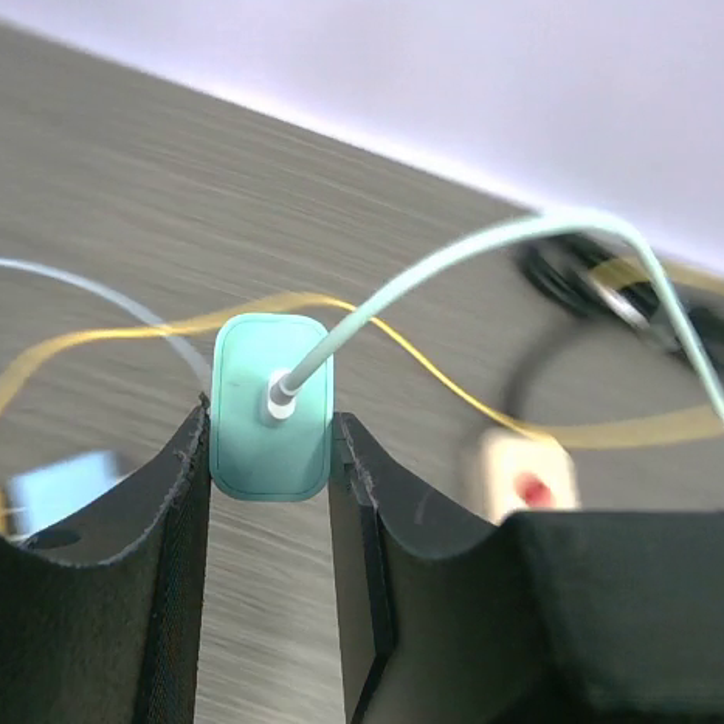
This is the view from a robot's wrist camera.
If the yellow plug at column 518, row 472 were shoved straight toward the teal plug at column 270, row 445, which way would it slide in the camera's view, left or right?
Left
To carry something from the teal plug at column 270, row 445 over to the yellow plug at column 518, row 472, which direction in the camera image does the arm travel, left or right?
Right
